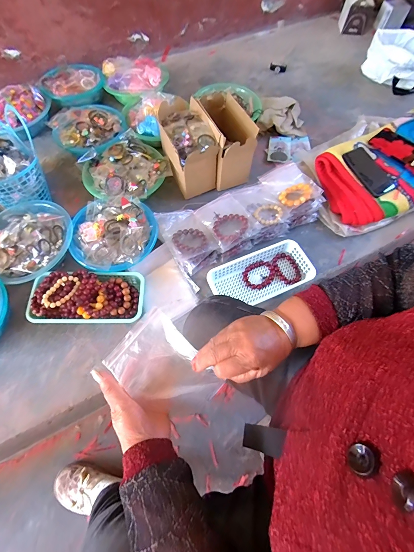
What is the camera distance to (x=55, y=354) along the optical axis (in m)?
0.661

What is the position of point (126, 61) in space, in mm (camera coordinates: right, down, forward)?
(-327, -873, 1130)

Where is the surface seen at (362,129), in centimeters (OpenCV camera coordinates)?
(51.0, -48.3, 91.4)

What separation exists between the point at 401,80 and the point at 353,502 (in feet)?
4.674

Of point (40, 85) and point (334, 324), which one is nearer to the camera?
point (334, 324)

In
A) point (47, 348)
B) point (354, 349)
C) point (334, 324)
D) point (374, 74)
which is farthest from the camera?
point (374, 74)

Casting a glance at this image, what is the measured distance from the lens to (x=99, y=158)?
32.90 inches

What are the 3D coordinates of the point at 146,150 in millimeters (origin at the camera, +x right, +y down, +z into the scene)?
(-183, -383, 846)

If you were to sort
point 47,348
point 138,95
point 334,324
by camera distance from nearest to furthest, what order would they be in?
point 334,324
point 47,348
point 138,95

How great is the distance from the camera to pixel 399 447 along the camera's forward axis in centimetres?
20.7

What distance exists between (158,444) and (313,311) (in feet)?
0.855

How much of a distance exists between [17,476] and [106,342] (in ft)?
1.402

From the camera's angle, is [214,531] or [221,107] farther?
[221,107]

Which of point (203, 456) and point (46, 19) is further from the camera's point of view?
point (46, 19)

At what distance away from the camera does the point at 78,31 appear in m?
1.040

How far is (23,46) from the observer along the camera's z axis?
1.011 m

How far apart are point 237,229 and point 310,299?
36.9 centimetres

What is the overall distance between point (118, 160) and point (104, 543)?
823 millimetres

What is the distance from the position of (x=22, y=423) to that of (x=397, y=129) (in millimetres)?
1289

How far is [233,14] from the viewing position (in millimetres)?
1270

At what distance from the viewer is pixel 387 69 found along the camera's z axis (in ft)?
3.538

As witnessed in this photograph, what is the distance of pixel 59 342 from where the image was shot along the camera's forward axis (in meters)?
0.669

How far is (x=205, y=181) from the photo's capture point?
845 millimetres
